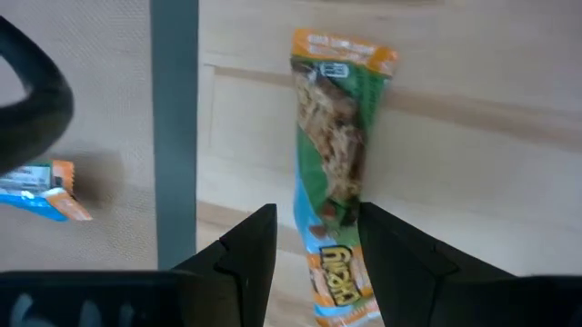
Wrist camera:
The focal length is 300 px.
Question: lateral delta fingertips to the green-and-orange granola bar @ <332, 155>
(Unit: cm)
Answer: 0.5 cm to the right

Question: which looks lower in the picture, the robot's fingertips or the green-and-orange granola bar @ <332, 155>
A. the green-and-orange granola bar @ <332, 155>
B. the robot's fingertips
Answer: B

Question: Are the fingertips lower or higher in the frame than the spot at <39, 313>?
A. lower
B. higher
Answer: B

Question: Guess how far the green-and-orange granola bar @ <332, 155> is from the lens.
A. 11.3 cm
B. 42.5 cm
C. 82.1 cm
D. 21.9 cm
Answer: A

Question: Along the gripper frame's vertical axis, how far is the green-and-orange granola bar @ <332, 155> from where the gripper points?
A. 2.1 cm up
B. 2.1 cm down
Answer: A

